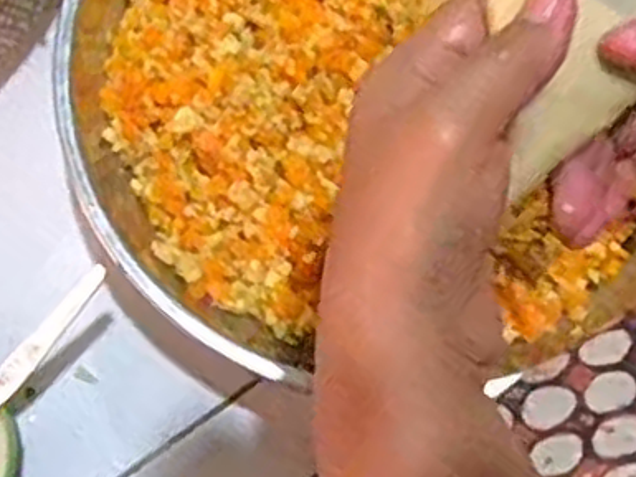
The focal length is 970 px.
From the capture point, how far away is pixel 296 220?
0.418m

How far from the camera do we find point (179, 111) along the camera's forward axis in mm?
420

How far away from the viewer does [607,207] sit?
33.5 centimetres

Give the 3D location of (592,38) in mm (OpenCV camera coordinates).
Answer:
(77, -57, 284)

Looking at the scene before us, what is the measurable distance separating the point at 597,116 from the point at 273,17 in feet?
0.629

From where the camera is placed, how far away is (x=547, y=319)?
0.415 meters

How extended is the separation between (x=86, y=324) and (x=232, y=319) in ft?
0.317

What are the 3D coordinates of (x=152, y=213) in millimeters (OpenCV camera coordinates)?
(-74, -11, 432)

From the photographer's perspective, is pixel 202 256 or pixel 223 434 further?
pixel 223 434

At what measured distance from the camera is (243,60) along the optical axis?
0.426 m

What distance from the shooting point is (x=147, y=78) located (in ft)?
1.396

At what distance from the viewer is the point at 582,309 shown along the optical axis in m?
0.421

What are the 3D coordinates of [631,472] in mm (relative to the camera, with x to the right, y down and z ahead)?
(100, 75, 339)

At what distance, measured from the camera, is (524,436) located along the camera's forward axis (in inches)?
13.64

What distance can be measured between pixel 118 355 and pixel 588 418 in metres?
0.227

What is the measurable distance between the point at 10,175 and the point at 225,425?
0.556ft

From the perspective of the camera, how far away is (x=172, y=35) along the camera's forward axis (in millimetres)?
428

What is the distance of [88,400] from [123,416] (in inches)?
0.75

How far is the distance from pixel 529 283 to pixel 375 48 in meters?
0.123
